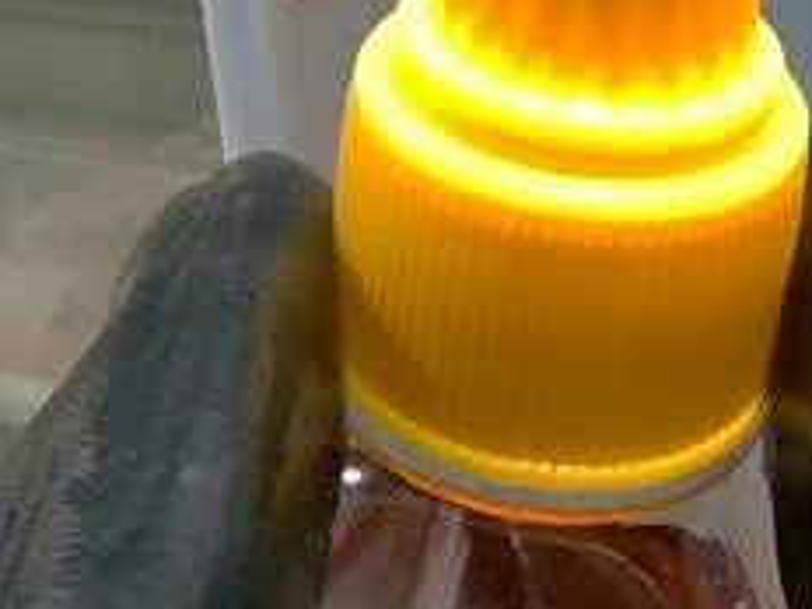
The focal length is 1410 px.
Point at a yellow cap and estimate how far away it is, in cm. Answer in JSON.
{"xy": [572, 155], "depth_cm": 7.2}
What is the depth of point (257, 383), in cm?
6.9
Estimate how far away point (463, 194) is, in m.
0.074
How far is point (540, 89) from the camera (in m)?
0.074
